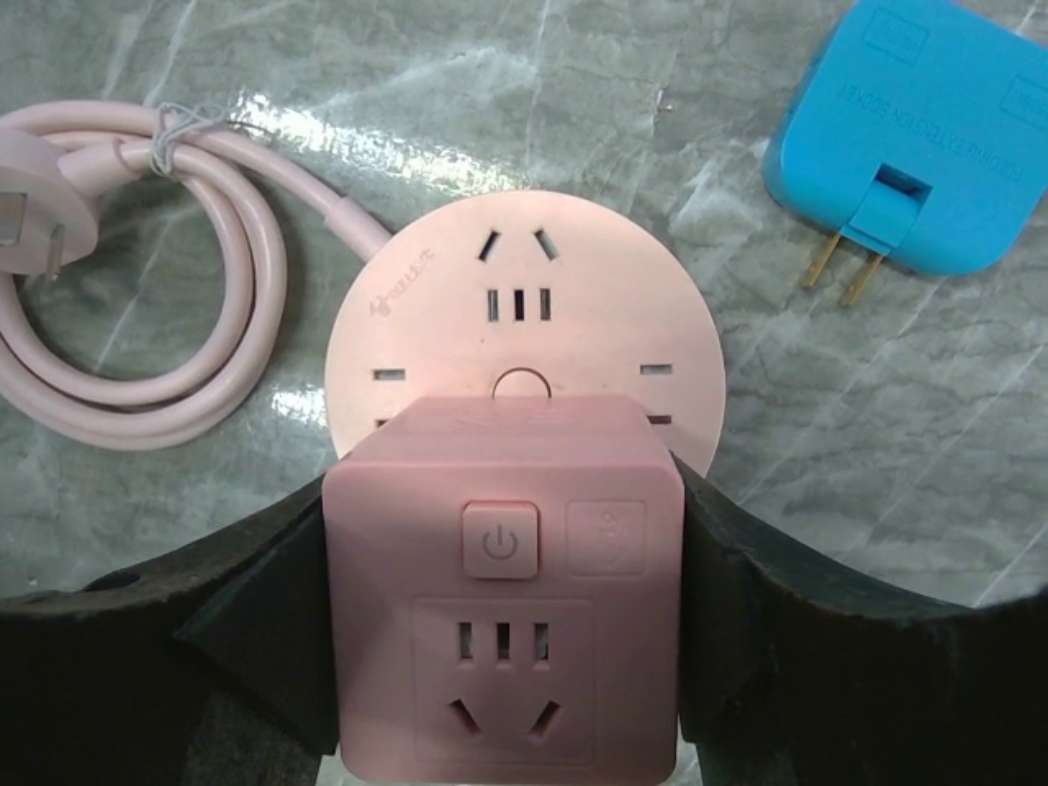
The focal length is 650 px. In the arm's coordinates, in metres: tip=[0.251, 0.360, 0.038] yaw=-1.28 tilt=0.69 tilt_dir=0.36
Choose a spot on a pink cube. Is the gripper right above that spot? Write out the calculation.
Pink cube: pixel (501, 492)
Where the gripper would land: (513, 469)
Error right in the picture ≈ 0.003 m
Error up in the picture ≈ 0.011 m (measured parallel to the ground, though from here the point appears below the landing spot)
Picture right, in the arm's axes = (cos(yaw), sin(yaw)) = (cos(-1.28), sin(-1.28)) = (0.287, -0.958)
Picture up, in the arm's axes = (-sin(yaw), cos(yaw)) = (0.958, 0.287)
Move = error right × picture right + error up × picture up = 0.003 × (0.287, -0.958) + 0.011 × (0.958, 0.287) = (0.011, 0.000) m
Target = tip + move = (0.251, 0.360) + (0.011, 0.000) = (0.262, 0.360) m
Length of the move = √(0.011² + 0.000²) = 0.011 m
Lined up (within 0.02 m)? 0.011 < 0.02, so yes
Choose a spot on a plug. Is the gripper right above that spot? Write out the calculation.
Plug: pixel (917, 140)
Where the gripper would land: (513, 469)
Error right in the picture ≈ 0.098 m
Error up in the picture ≈ 0.077 m
Picture right, in the arm's axes = (cos(yaw), sin(yaw)) = (cos(-1.28), sin(-1.28)) = (0.287, -0.958)
Picture up, in the arm's axes = (-sin(yaw), cos(yaw)) = (0.958, 0.287)
Move = error right × picture right + error up × picture up = 0.098 × (0.287, -0.958) + 0.077 × (0.958, 0.287) = (0.102, -0.072) m
Target = tip + move = (0.251, 0.360) + (0.102, -0.072) = (0.353, 0.288) m
Length of the move = √(0.102² + (-0.072)²) = 0.125 m
Lined up (within 0.02 m)? 0.125 ≥ 0.02, so no
